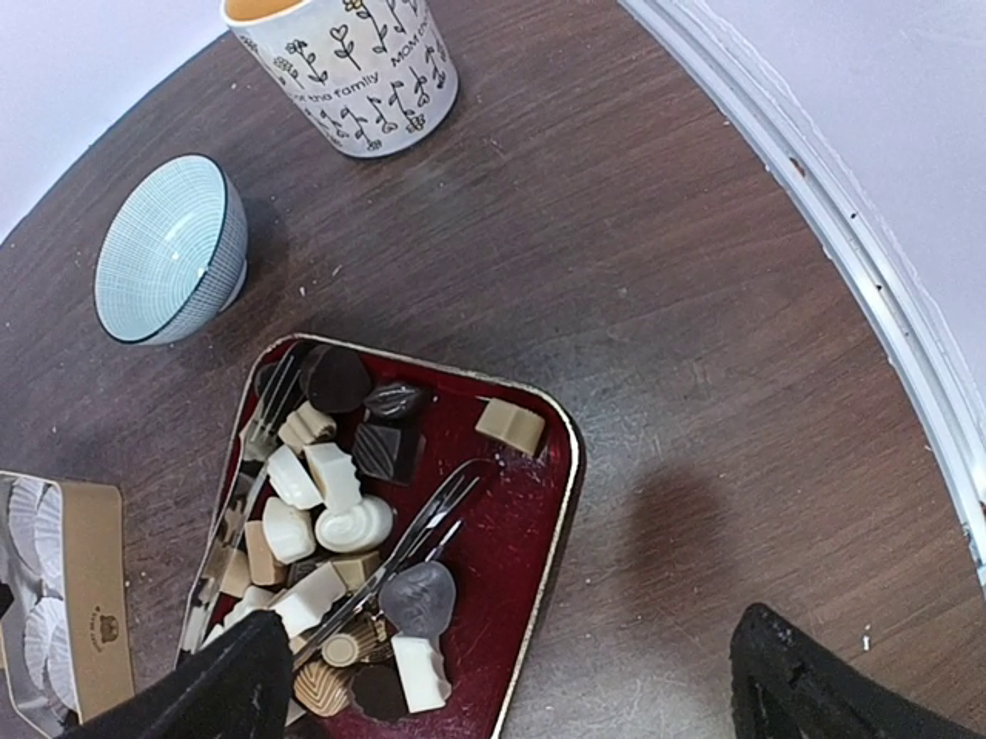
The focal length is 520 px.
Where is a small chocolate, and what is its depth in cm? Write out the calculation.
Position in the image: (333, 377)
Edges: (316, 348), (351, 410)
Apparent span = sqrt((351 - 316)**2 + (410 - 348)**2) = 71 px
Actual span ~ 3.3 cm
Depth = focal length * actual span / apparent span = 520 * 3.3 / 71 = 24.2 cm
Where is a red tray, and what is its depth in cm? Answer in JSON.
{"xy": [501, 555], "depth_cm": 21.5}
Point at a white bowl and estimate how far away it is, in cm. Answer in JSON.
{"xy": [173, 257], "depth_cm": 28.1}
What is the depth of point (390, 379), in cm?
23.7
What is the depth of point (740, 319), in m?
0.217
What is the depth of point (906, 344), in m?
0.208
